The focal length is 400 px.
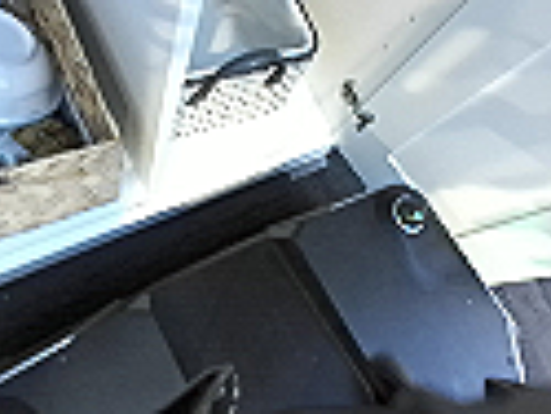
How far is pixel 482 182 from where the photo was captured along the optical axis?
0.63 metres

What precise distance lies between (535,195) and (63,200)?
0.66 m

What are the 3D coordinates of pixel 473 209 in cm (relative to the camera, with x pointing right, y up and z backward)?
(33.9, -0.4, -67.0)

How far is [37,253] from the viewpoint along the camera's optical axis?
1.857 ft

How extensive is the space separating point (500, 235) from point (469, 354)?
0.785 feet

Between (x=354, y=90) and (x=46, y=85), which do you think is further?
(x=354, y=90)

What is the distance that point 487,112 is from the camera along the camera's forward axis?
1.876 feet

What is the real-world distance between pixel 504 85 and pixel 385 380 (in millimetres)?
422

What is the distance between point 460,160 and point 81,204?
0.59 meters

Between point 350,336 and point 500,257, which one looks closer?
point 350,336

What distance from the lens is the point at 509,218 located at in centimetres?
62.7

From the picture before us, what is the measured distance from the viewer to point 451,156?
0.65 meters

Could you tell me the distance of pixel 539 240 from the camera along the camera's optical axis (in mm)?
605

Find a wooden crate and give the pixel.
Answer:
[15,187]

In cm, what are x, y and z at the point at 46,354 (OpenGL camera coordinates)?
(-22.0, -14.2, -37.8)

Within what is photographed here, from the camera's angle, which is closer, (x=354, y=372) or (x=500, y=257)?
(x=354, y=372)

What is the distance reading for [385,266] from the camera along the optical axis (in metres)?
0.53

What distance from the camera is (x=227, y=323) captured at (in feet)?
1.56
